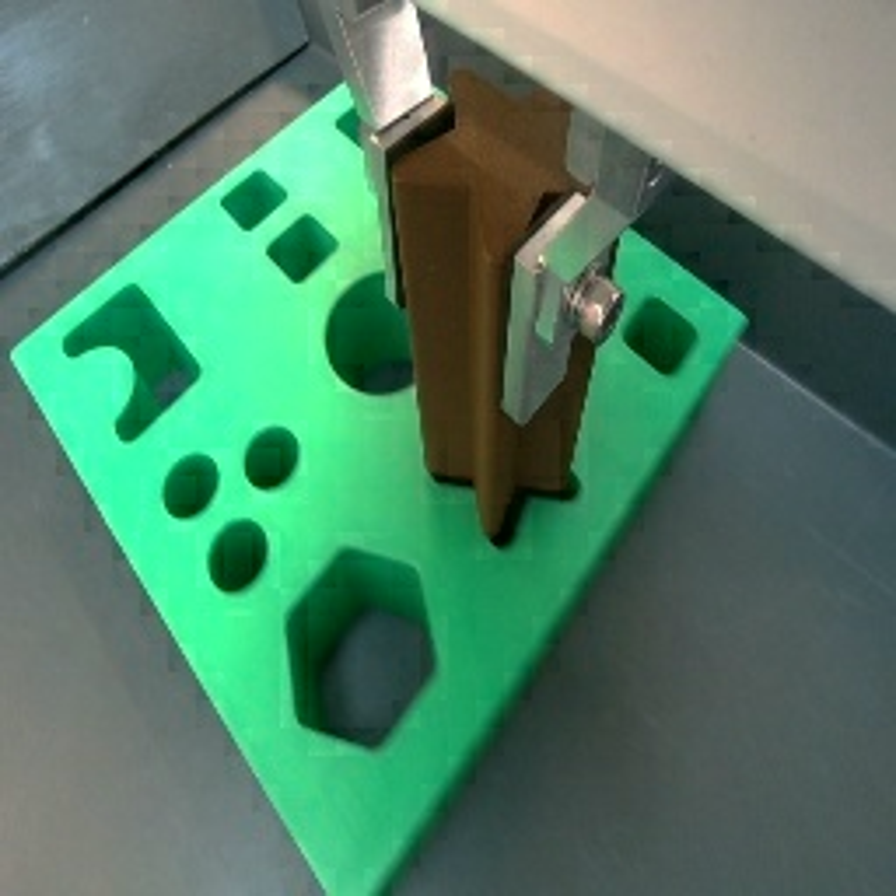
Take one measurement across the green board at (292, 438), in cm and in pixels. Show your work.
Real size ≈ 23.9 cm
Edges: (76, 297), (562, 616)
Size in the image = √((562 − 76)² + (616 − 297)²) = 581 px
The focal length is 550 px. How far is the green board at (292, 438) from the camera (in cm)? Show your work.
Distance = focal length × real size ÷ size in the image = 550 × 23.9 ÷ 581 = 22.6 cm
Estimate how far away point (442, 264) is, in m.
0.14
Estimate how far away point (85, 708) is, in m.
0.23
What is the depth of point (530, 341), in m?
0.12
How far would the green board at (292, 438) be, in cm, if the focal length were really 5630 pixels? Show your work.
Distance = focal length × real size ÷ size in the image = 5630 × 23.9 ÷ 581 = 231.6 cm
